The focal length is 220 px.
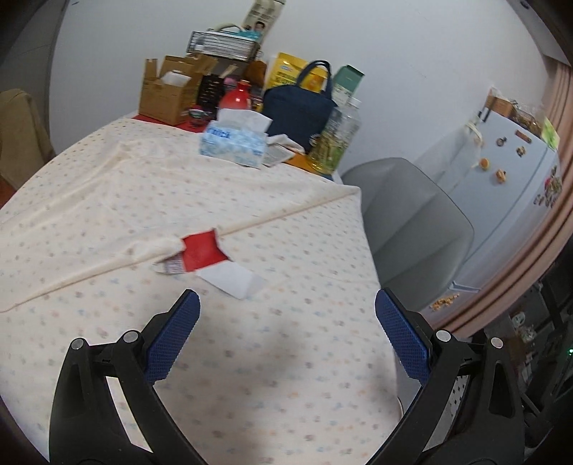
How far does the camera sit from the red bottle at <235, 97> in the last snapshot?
0.545 metres
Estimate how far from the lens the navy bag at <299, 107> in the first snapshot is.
0.564 metres
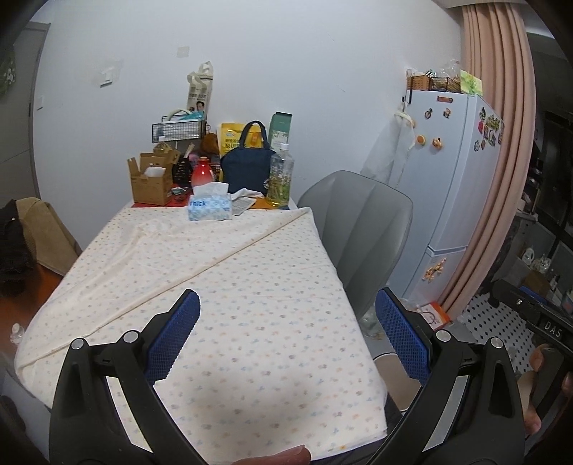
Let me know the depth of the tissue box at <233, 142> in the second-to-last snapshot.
0.409 metres
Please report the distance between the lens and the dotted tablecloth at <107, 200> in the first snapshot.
0.242 metres
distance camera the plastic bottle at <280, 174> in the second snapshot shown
0.781 metres
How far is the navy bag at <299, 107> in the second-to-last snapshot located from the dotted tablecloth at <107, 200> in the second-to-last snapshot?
0.537 metres
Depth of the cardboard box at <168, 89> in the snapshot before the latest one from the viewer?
0.425 metres
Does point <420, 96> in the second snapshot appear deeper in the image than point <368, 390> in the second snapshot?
yes
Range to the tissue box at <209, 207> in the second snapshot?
0.632 metres
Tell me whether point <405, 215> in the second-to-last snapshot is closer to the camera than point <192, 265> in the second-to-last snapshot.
no
